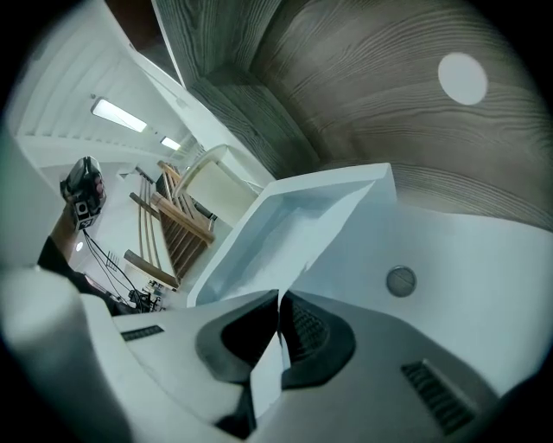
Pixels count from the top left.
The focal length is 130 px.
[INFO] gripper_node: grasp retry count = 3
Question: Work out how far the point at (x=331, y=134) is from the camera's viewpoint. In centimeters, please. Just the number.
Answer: 22.2

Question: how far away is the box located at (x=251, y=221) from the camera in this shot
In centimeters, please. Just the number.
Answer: 22.5

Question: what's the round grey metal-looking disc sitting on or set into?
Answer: It's on the smooth white surface.

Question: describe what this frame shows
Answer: A fisheye view past two dark-padded gripper fingers toward a pale open tray and grey wood-grain panels, with a slatted wooden item and a raised hand holding a dark device in a bright room at left.

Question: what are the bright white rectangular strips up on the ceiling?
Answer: Ceiling lights

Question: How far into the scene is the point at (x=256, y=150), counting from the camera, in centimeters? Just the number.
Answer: 26.2

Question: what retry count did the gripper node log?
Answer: 3 retries

